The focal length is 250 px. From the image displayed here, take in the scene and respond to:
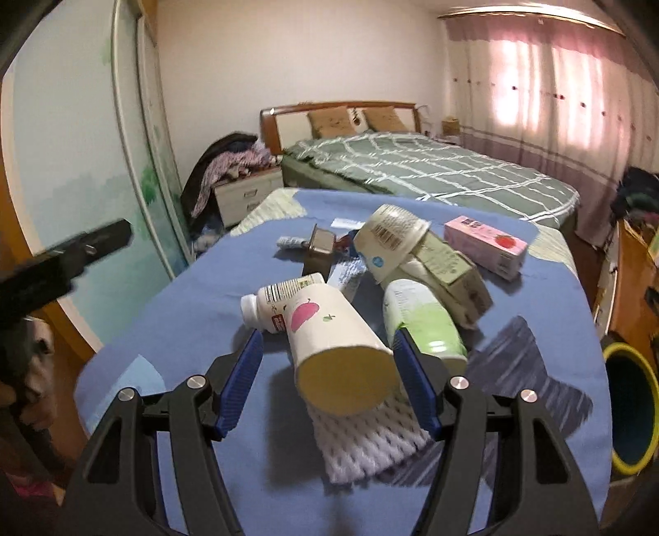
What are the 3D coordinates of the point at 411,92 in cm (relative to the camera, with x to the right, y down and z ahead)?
(107.0, -224.0, 251.0)

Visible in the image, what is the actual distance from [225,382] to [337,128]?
8.306 feet

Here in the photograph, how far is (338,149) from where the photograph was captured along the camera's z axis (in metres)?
1.954

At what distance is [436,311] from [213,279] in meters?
0.297

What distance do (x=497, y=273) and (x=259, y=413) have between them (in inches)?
12.69

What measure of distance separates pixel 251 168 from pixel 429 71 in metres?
2.737

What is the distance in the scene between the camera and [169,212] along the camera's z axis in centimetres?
142.4

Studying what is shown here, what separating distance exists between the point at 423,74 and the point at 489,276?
3.498 m

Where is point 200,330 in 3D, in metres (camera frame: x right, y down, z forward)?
(-0.146, 0.071, 0.262)

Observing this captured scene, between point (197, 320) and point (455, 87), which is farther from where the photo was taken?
point (455, 87)

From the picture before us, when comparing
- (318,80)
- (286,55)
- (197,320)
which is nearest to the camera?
(197,320)

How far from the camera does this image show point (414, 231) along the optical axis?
0.244 meters

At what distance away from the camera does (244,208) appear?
2.009 m

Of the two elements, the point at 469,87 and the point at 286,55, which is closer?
the point at 286,55

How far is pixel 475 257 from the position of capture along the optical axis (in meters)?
0.310

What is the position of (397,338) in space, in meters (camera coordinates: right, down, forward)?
(0.032, 0.031, 0.109)

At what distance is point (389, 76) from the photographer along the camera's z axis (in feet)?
7.532

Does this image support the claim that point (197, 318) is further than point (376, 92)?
No

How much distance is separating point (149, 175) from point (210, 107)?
1.148 metres

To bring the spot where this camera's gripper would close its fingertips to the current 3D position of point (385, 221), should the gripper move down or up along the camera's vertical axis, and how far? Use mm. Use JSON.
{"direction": "up", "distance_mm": 86}

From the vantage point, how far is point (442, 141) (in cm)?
273.4

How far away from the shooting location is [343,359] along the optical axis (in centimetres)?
12.7

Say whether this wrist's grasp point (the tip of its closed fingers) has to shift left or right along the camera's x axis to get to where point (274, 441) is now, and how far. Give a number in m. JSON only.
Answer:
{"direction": "left", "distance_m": 0.042}

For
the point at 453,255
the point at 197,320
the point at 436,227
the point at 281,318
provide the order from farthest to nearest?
the point at 436,227 > the point at 197,320 > the point at 281,318 > the point at 453,255

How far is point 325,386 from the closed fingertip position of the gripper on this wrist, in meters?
0.029

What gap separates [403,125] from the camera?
244.0 centimetres

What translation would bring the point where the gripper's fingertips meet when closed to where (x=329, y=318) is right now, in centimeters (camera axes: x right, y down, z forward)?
(0.0, -0.7, 2.3)
